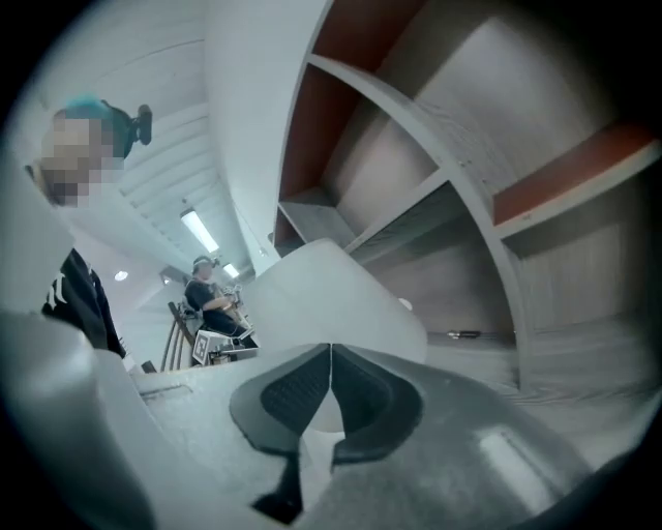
- the spot at (408, 230) to the shade at (331, 296) straight line: 22 centimetres.
- the spot at (417, 149) depth: 20 centimetres.
- z offset the spot at (408, 230) from the spot at (337, 274): 13 centimetres.
- the shade at (331, 296) depth (from camera): 14 centimetres.
- depth reading for the spot at (321, 124): 22 centimetres.
- camera range to the spot at (328, 260): 16 centimetres.
- distance the spot at (337, 274) to the spot at (321, 124): 27 centimetres.
- viewer distance to the spot at (407, 149): 21 centimetres.
